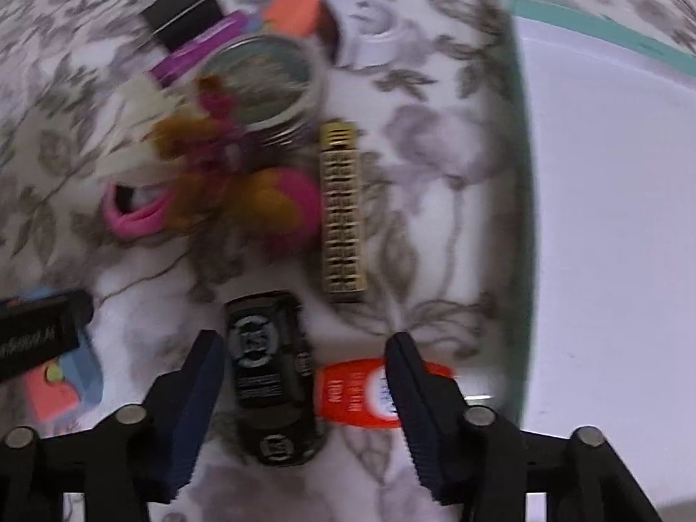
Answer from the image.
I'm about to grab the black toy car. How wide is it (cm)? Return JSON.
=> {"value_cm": 3.1}
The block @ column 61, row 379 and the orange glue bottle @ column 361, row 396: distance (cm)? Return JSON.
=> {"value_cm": 13.8}
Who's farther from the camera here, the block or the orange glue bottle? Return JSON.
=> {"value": "block"}
